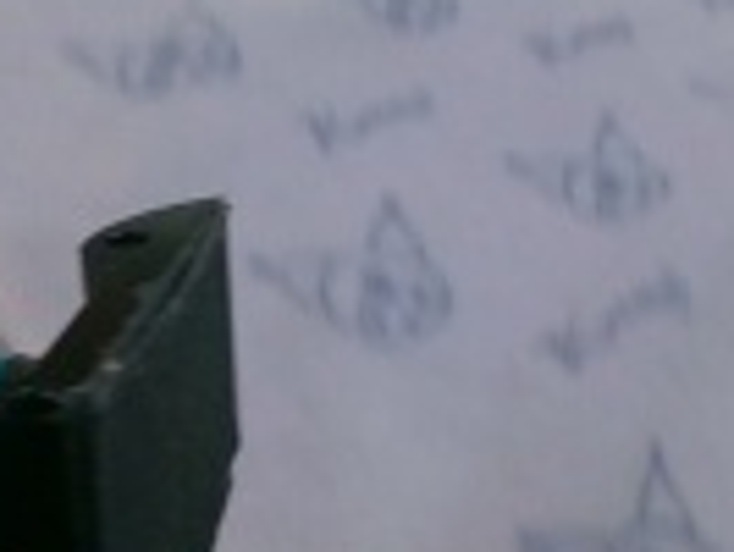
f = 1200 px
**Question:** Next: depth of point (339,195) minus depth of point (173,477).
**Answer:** 11.8 centimeters.

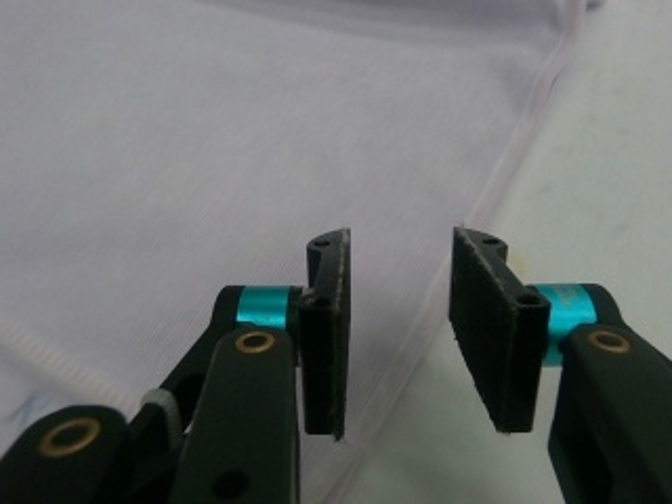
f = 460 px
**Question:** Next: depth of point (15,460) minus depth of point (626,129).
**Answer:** -11.1 centimeters.

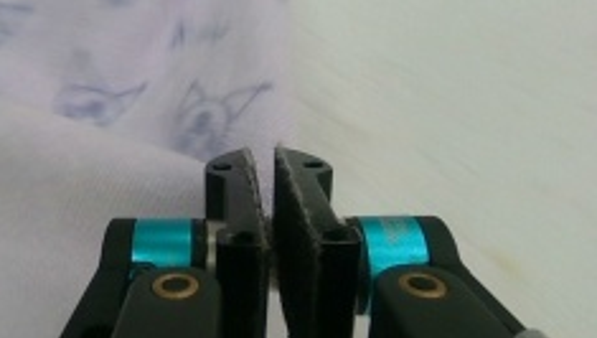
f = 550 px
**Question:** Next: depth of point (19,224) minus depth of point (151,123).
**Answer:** -2.9 centimeters.

